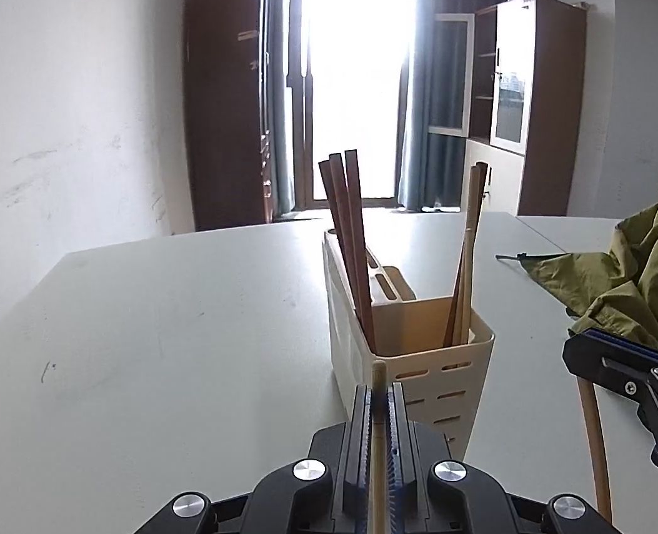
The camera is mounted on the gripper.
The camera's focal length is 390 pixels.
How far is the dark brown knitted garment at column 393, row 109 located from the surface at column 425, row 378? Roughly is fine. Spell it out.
not in this picture

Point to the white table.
column 122, row 367

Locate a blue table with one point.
no blue table in view

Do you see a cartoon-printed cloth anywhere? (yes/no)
no

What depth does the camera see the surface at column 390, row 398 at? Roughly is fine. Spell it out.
eleven centimetres

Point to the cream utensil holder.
column 422, row 367

